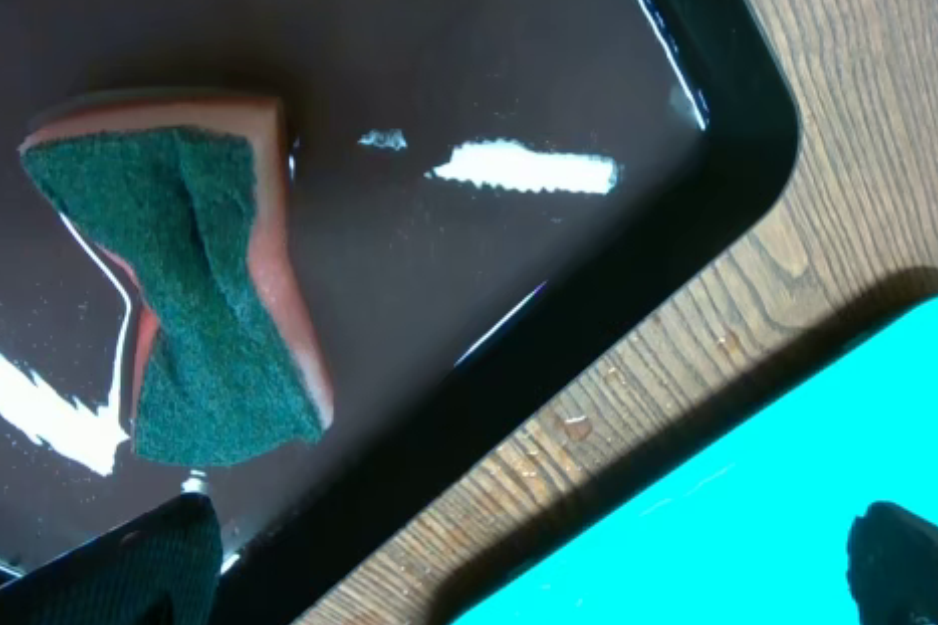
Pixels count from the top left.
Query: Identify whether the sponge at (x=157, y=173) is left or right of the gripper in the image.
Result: left
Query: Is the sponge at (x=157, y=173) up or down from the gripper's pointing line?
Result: up
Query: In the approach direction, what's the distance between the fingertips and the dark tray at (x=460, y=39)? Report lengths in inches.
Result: 4.7
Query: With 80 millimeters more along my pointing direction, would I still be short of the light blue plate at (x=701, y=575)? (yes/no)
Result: Yes.
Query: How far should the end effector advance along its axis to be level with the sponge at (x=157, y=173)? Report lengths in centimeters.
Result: 6.8
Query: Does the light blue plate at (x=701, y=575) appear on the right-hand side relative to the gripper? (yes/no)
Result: Yes.
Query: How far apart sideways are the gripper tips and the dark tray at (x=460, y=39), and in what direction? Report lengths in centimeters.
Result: left: 2.0
